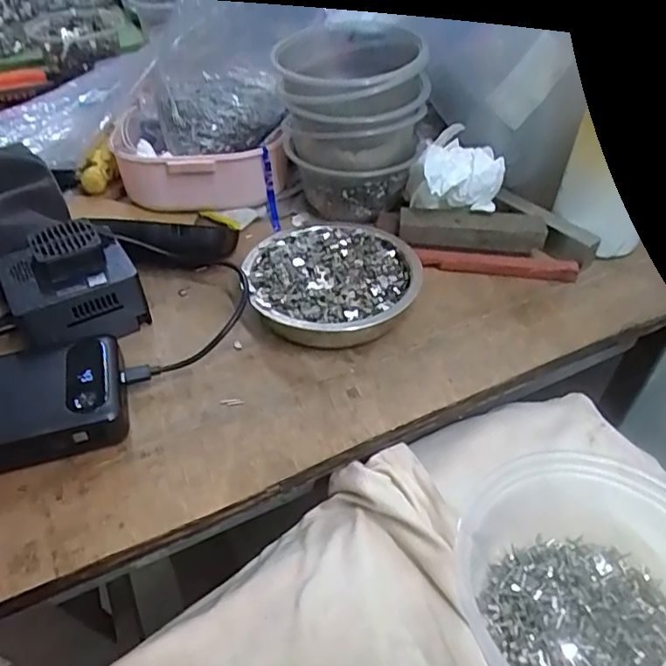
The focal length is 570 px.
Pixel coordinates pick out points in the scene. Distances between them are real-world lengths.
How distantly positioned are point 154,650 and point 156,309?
0.739ft

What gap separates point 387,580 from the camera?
0.974 ft

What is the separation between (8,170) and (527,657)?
0.467 metres

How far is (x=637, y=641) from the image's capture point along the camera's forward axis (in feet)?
0.884

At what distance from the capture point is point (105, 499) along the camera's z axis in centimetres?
29.8

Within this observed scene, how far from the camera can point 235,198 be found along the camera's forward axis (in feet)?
1.578

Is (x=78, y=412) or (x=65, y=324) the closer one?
(x=78, y=412)

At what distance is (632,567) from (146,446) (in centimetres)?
26.9

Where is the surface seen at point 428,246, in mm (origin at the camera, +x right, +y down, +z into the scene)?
(73, -66, 434)

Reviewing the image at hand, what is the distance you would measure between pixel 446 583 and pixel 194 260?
28.5 cm

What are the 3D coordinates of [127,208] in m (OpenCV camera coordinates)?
(-0.183, -0.111, 0.507)

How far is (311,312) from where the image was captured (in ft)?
1.236

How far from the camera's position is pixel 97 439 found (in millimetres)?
317

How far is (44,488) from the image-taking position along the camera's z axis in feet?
0.997

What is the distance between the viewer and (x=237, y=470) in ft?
1.028

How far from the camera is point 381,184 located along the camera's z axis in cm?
44.7

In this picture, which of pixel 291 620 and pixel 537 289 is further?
pixel 537 289

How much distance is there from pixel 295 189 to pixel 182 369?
0.223 m

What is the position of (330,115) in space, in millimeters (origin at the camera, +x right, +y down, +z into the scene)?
(-2, -151, 396)

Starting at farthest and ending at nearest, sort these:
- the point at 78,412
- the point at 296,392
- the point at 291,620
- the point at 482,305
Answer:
the point at 482,305 → the point at 296,392 → the point at 78,412 → the point at 291,620

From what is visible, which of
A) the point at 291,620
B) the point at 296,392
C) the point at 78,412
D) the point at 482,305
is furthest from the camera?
the point at 482,305

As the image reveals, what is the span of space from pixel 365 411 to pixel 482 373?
0.081 meters
